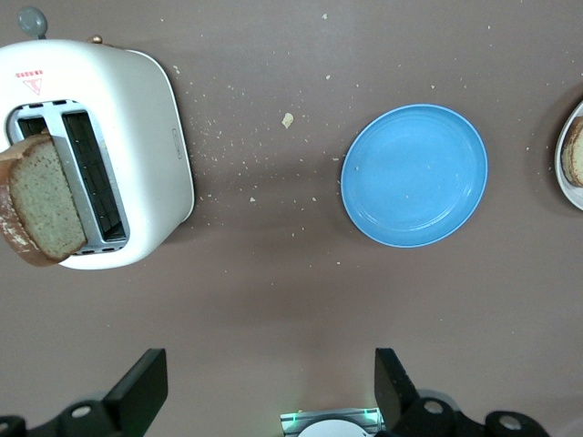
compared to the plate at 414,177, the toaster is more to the left in this shot.
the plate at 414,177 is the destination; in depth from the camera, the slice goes farther
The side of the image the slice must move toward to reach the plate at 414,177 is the right.
